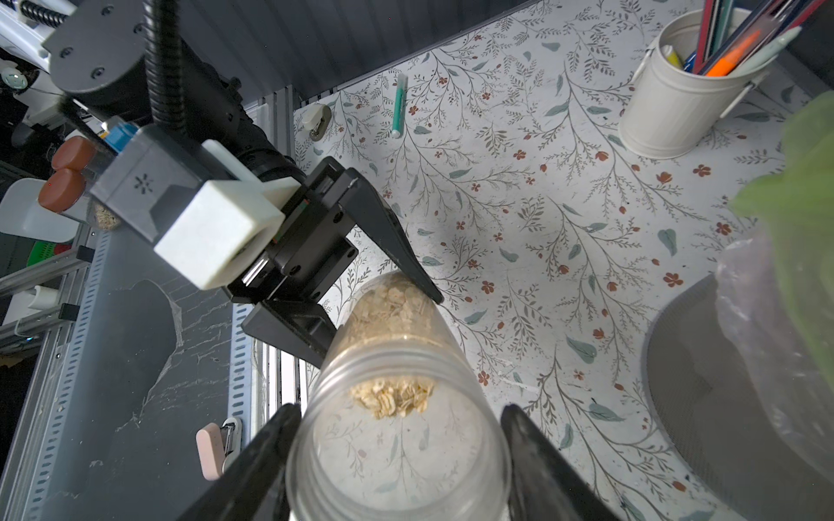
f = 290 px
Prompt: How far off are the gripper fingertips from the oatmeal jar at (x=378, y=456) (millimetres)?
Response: roughly 12 mm

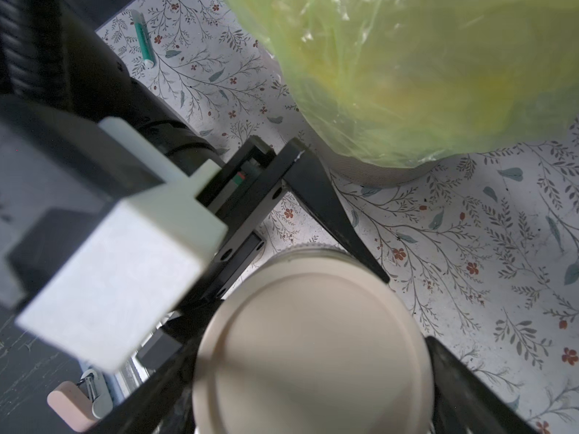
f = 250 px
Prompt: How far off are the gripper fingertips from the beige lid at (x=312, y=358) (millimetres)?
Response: roughly 11 mm

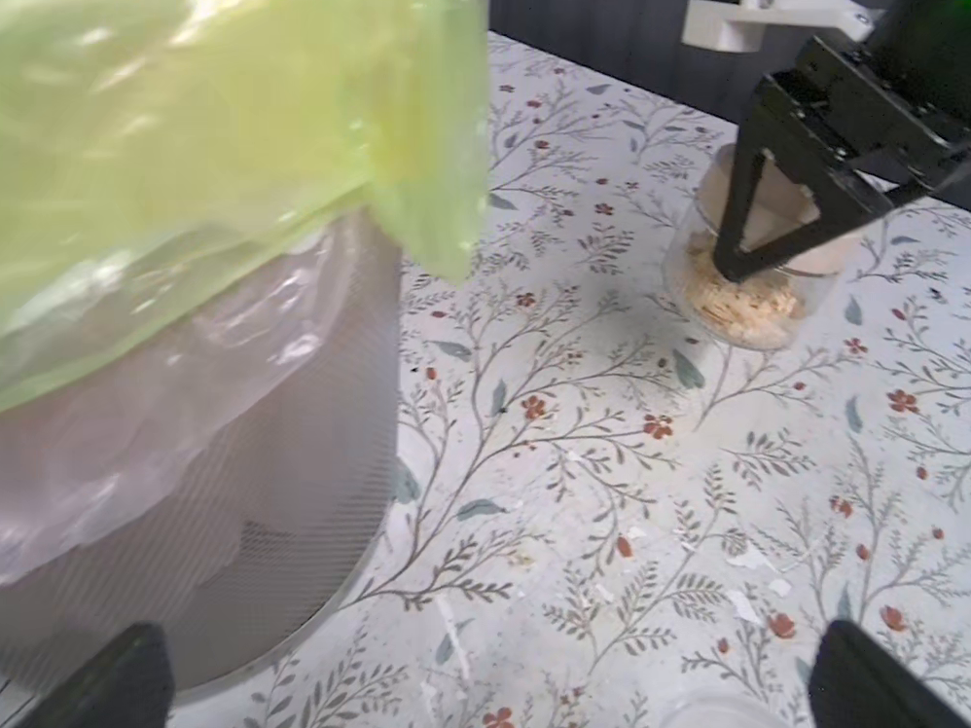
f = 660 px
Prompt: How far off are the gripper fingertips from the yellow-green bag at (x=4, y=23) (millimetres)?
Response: roughly 110 mm

